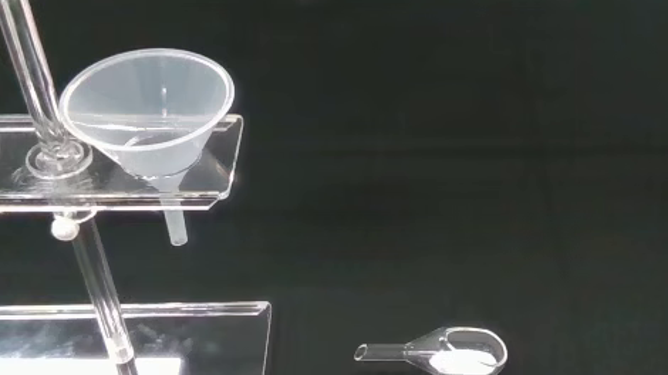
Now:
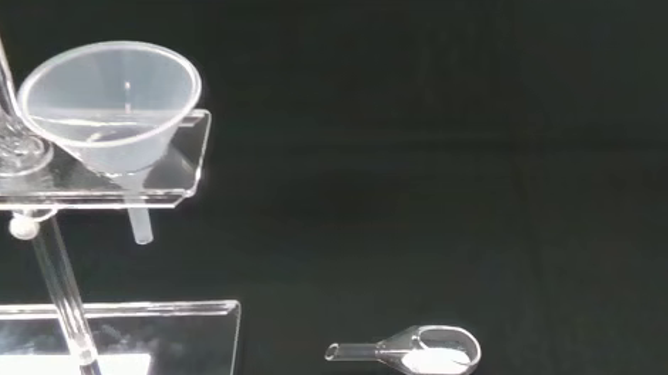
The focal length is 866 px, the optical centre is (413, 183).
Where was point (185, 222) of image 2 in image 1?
[217, 225]
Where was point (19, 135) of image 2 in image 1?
[60, 140]
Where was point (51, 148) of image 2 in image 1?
[91, 152]
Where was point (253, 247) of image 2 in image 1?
[283, 250]
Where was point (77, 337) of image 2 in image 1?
[114, 336]
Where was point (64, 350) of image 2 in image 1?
[102, 348]
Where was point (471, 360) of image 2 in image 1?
[497, 361]
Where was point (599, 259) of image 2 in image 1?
[625, 261]
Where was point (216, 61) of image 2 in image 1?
[248, 67]
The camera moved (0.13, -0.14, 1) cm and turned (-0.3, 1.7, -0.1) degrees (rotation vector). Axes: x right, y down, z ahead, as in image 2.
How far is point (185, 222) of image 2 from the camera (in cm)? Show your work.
Same point in image 1: (217, 225)
Lens distortion: small
Corrected for the turn = (217, 225) rotated by (0.3, -1.7, 0.1) degrees = (190, 220)
Shift in x = 190 - 185 = 5 px, too small to triangulate
Estimated depth ~ 70.3 cm
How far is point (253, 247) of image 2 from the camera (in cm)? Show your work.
Same point in image 1: (283, 250)
Lens distortion: small
Corrected for the turn = (283, 250) rotated by (0.3, -1.7, 0.1) degrees = (257, 246)
Shift in x = 257 - 253 = 4 px, too small to triangulate
Estimated depth ~ 68.3 cm
